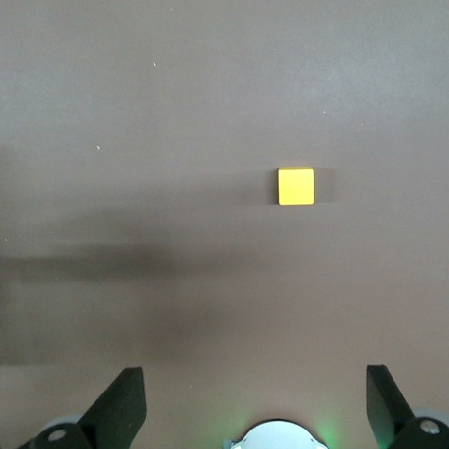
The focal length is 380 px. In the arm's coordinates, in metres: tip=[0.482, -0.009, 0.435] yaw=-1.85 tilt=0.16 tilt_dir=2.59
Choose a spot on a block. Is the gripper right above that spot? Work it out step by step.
Block: pixel (295, 188)
Going straight down, the gripper lands at: (282, 203)
Offset right in the image ≈ 0.019 m
Offset up in the image ≈ 0.022 m
Image right, in the arm's axes = (cos(yaw), sin(yaw)) = (cos(-1.85), sin(-1.85)) = (-0.276, -0.961)
Image up, in the arm's axes = (-sin(yaw), cos(yaw)) = (0.961, -0.276)
Move = offset right × image right + offset up × image up = 0.019 × (-0.276, -0.961) + 0.022 × (0.961, -0.276) = (0.016, -0.024) m
Goal = tip + move = (0.482, -0.009) + (0.016, -0.024) = (0.498, -0.033) m
Distance to move = √(0.016² + (-0.024)²) = 0.029 m
Lined up (within 0.02 m)? 0.029 ≥ 0.02, so no
